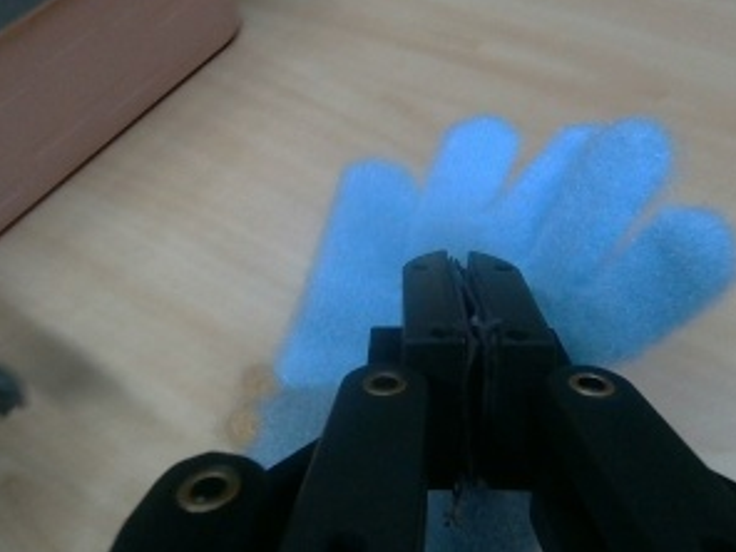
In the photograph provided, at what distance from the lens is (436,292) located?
94 millimetres

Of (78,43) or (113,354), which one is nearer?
(113,354)

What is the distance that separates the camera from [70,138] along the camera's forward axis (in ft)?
0.842

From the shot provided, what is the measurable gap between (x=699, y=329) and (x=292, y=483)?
7.27 inches

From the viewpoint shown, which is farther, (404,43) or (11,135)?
(404,43)

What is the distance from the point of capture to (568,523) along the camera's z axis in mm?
62

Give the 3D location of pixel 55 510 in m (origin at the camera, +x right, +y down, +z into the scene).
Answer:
(-0.105, 0.079, 0.188)

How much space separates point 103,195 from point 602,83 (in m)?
0.249

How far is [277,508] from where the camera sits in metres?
0.059

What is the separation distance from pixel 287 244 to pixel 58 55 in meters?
0.123

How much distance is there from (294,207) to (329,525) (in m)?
0.204

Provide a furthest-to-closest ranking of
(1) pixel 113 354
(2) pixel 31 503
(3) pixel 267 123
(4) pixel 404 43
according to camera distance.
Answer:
1. (4) pixel 404 43
2. (3) pixel 267 123
3. (1) pixel 113 354
4. (2) pixel 31 503

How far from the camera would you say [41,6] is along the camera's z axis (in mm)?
216

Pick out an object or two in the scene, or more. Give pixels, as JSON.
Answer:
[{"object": "blue glove", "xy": [548, 212]}]

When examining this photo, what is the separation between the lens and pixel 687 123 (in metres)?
0.244

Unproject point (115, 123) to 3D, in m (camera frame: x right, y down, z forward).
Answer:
(-0.124, -0.075, 0.273)

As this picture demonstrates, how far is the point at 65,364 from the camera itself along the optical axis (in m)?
0.216

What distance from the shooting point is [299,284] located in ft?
0.731
